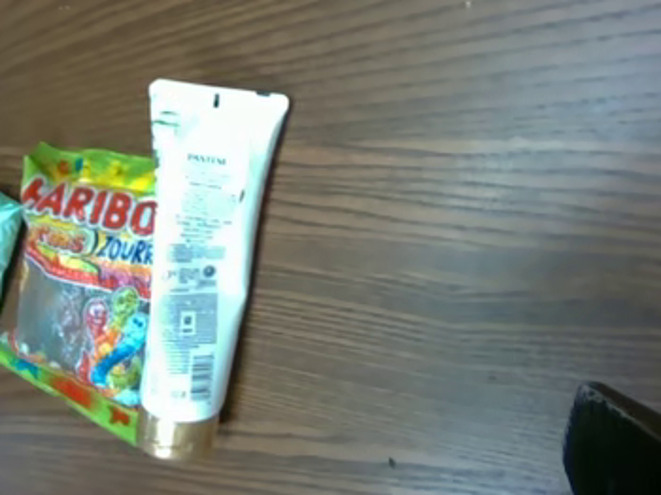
<question>On which side of the white tube does the gripper appear in the picture, right or left?</question>
<answer>right</answer>
<question>Would the gripper fingertips overshoot the white tube given a forward move of 0.5m? (Y/N)</question>
<answer>Y</answer>
